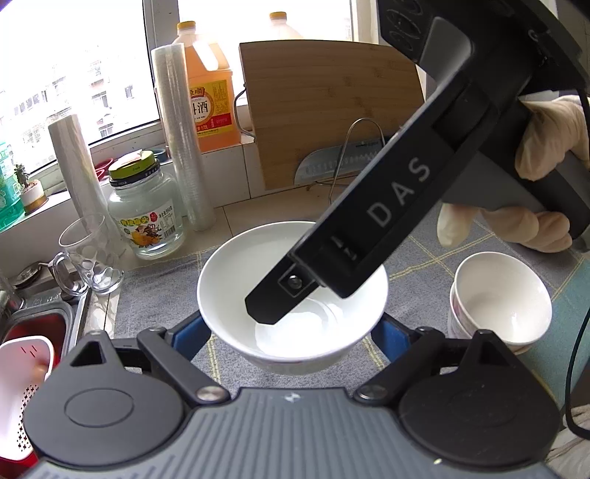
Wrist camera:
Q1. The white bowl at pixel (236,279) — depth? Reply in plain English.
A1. The range from the camera to the white bowl at pixel (236,279) is 17.4 cm.

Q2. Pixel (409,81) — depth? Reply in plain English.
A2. The range from the camera to pixel (409,81) is 43.9 cm.

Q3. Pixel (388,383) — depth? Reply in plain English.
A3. The range from the camera to pixel (388,383) is 6.3 cm.

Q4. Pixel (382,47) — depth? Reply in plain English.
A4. The range from the camera to pixel (382,47) is 40.7 cm.

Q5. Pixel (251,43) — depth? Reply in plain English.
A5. The range from the camera to pixel (251,43) is 34.9 cm.

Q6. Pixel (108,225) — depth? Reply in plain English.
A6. The range from the camera to pixel (108,225) is 34.4 cm.

